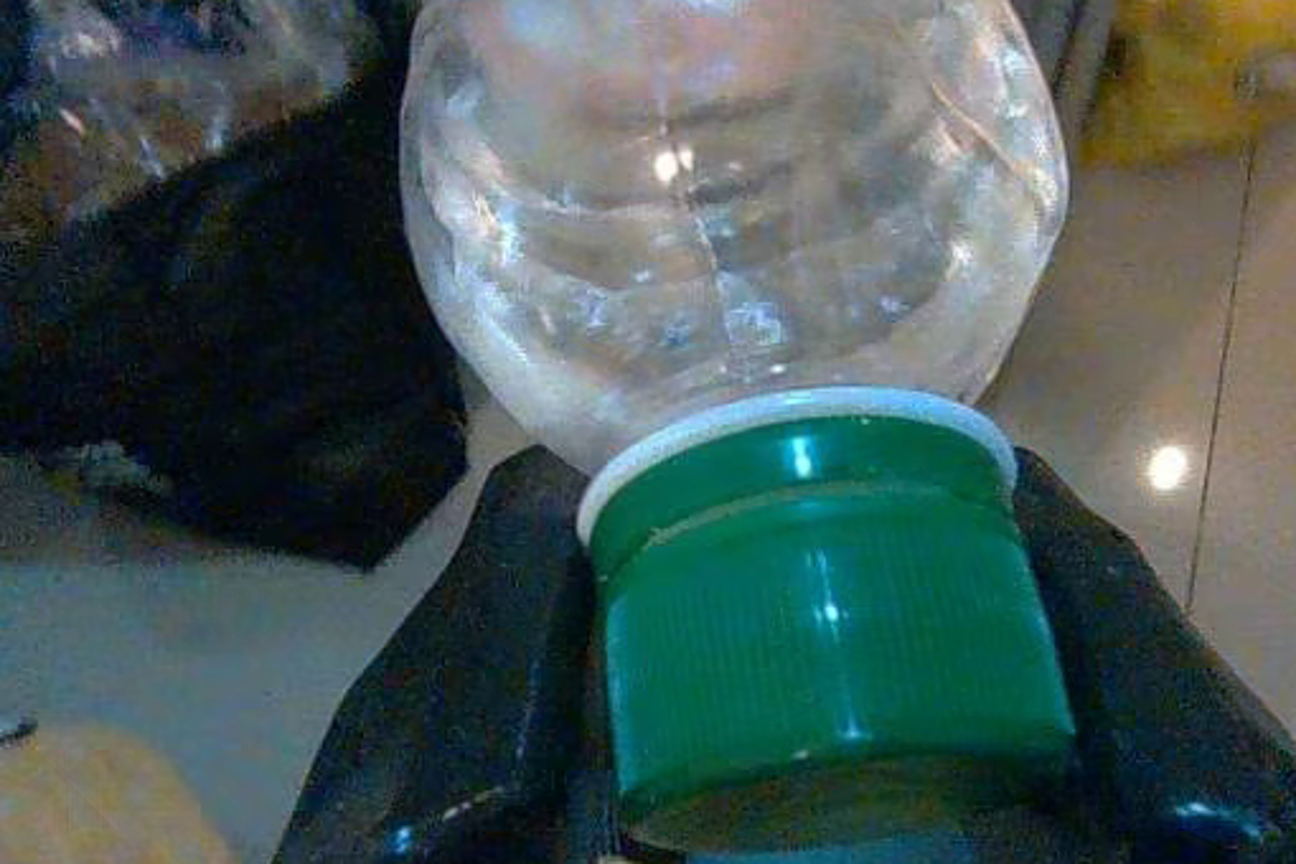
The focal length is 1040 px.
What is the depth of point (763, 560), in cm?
6.1
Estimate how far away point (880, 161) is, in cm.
8.4
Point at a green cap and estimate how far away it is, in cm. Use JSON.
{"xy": [822, 623], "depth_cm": 5.8}
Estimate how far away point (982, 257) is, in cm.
8.7
